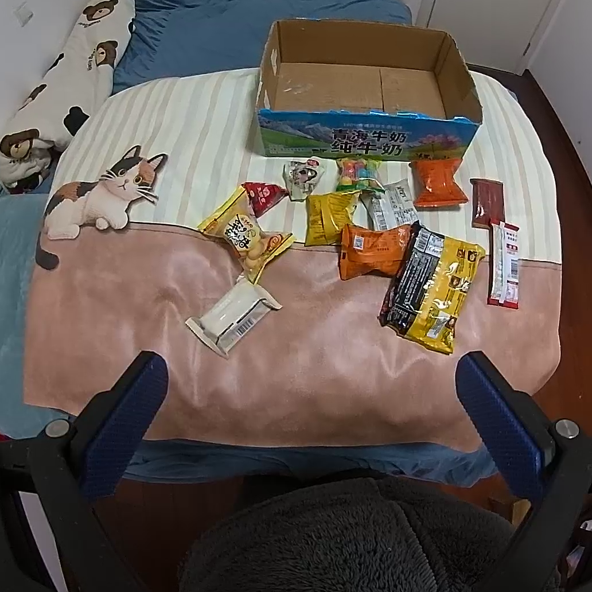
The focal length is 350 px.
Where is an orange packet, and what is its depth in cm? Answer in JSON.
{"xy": [366, 250], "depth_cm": 44.3}
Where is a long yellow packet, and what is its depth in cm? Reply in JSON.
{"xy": [427, 294], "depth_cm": 41.7}
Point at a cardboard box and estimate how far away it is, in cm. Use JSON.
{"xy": [369, 89], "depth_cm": 56.0}
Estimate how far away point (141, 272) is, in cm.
43.0
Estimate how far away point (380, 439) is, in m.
0.403
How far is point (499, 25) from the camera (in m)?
1.592
